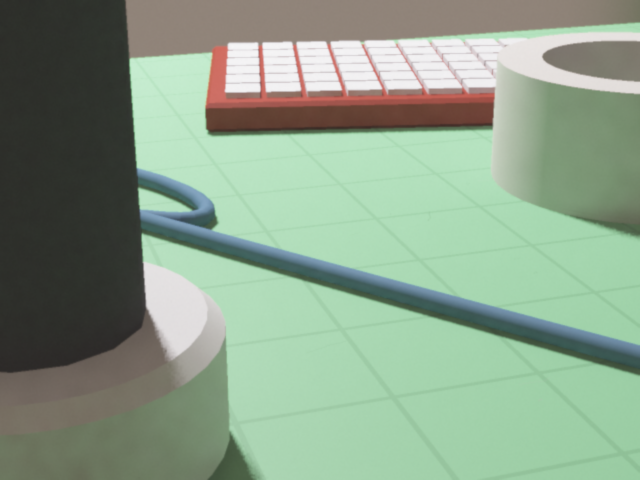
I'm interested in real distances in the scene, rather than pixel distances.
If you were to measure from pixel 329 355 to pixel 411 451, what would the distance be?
5.3 centimetres

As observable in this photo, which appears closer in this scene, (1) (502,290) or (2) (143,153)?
(1) (502,290)

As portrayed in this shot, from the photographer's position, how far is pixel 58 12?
206mm

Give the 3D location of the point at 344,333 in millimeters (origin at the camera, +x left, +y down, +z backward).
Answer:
(-7, 27, -321)

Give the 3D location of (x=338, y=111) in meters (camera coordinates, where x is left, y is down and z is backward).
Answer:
(-0.009, -0.059, -0.515)

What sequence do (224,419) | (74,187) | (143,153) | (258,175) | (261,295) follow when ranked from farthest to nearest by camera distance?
1. (143,153)
2. (258,175)
3. (261,295)
4. (224,419)
5. (74,187)

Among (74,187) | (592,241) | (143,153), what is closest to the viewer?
(74,187)

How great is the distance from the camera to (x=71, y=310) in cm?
22.6

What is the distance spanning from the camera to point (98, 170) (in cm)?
22.2

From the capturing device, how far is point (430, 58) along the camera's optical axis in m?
0.583

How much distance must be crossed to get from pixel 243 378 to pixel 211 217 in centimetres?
11.7

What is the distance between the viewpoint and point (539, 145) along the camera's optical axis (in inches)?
16.25

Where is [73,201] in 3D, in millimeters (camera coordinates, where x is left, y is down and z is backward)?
(49, -8, -220)

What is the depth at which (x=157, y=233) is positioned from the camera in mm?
396

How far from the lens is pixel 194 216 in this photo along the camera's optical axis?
0.397 meters

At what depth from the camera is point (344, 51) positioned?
0.600 m

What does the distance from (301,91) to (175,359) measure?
314 mm

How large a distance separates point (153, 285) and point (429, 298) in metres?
0.097

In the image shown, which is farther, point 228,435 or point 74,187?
point 228,435

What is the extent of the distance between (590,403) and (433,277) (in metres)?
0.087

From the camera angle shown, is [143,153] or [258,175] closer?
[258,175]

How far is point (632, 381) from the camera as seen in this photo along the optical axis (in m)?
0.294
